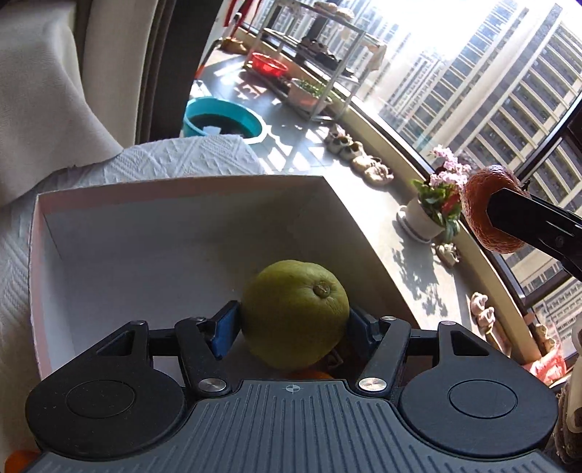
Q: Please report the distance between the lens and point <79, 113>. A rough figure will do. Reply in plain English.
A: Relative to the camera, point <79, 113> sits at a depth of 0.14 meters.
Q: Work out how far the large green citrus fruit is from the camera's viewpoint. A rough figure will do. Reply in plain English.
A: The large green citrus fruit appears at a camera distance of 0.11 meters.
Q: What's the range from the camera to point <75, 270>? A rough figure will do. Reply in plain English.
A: Point <75, 270> appears at a camera distance of 0.14 meters.
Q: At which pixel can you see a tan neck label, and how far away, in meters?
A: The camera can't see the tan neck label from here.
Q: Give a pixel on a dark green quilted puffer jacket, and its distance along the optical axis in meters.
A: There isn't a dark green quilted puffer jacket in this view.
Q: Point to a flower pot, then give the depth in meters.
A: <433, 211>, 1.33 meters
